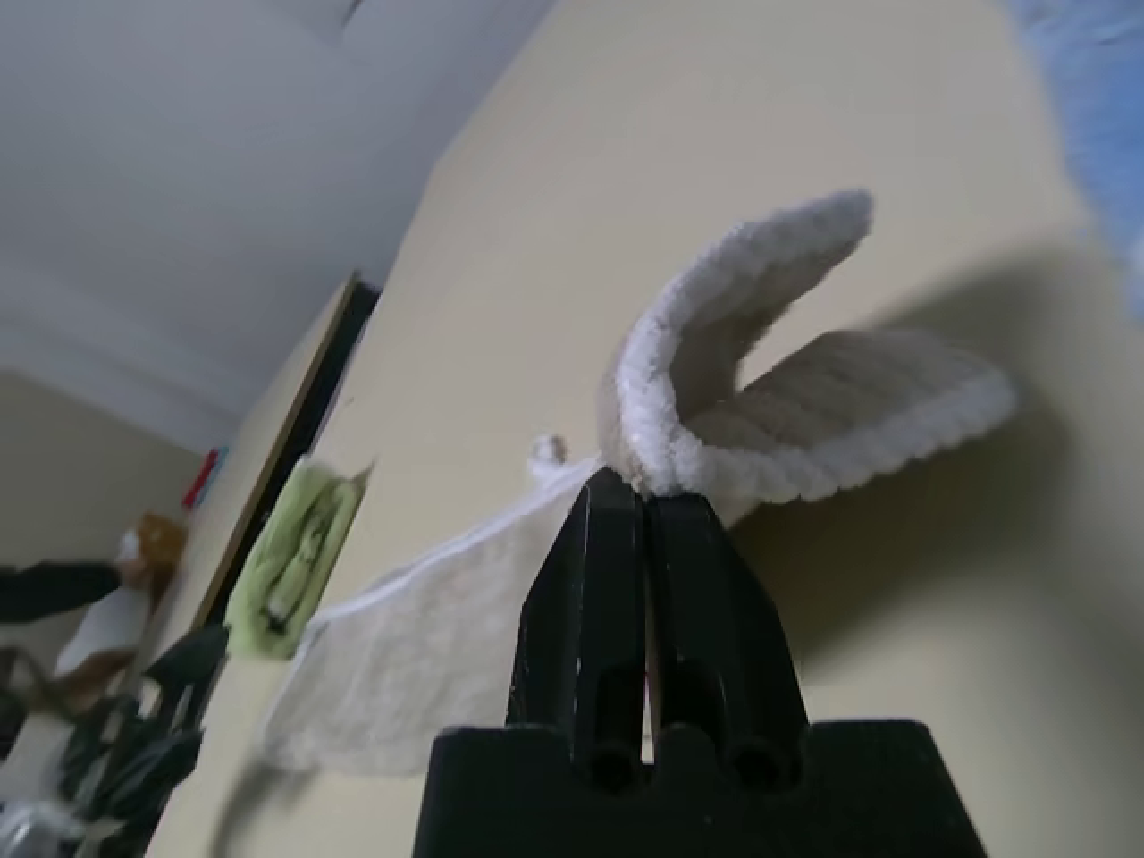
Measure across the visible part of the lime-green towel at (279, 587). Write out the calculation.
Real size ≈ 17.3 cm
Opposite edges: (251, 655), (328, 471)
Apparent size = √((328 − 251)² + (655 − 471)²) = 199 px
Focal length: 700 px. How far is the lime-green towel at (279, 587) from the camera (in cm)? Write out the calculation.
Depth = focal length × real size / apparent size = 700 × 17.3 / 199 = 60.9 cm
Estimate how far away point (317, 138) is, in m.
1.699
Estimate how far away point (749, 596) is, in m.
0.091
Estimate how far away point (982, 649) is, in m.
0.156
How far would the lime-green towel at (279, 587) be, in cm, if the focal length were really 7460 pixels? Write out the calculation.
Depth = focal length × real size / apparent size = 7460 × 17.3 / 199 = 648.5 cm
